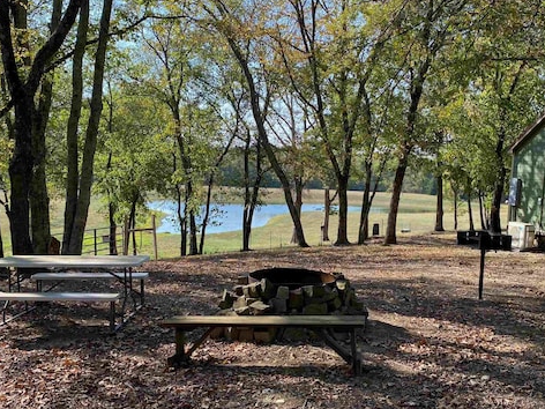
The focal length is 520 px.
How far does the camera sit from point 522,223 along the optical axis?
14917mm

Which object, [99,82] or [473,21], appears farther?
[99,82]

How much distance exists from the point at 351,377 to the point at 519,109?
56.9 ft

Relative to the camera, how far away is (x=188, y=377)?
173 inches

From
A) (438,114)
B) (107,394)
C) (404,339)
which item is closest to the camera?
(107,394)

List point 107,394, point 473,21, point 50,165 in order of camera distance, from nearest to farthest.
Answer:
point 107,394
point 473,21
point 50,165

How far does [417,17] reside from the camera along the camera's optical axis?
714cm

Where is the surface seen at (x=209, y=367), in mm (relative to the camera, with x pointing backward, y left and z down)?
(-4599, 562, 1460)

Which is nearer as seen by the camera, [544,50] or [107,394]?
[107,394]

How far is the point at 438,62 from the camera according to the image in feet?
27.9

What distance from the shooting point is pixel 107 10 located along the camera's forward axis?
33.2ft

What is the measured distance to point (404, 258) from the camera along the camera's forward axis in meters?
12.8

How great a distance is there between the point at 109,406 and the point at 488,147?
18588 mm

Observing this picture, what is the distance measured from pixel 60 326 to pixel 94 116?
513cm

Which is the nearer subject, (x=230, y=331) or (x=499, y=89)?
(x=230, y=331)

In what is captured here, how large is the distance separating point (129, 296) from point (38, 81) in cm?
336

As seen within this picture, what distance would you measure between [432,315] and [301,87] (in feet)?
46.9

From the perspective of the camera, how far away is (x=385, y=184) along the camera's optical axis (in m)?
36.0

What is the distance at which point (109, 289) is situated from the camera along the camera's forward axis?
806cm

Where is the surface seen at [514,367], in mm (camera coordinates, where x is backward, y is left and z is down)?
(-4628, -2200, 1486)

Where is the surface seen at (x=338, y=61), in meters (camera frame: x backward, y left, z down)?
(-9.04, -1.14, -2.45)

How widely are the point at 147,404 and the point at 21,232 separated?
518cm

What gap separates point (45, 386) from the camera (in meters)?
4.24
